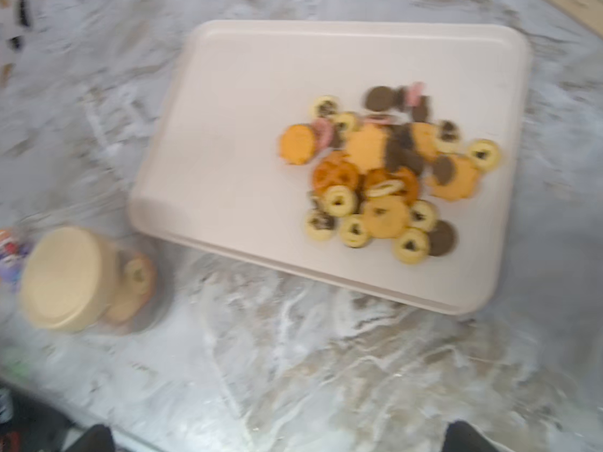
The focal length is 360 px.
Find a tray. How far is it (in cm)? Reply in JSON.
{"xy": [217, 196], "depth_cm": 39.9}
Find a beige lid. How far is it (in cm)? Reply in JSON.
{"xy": [66, 288], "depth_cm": 29.0}
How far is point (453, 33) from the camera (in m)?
0.369
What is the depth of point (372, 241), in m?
0.340
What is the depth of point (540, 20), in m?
0.352
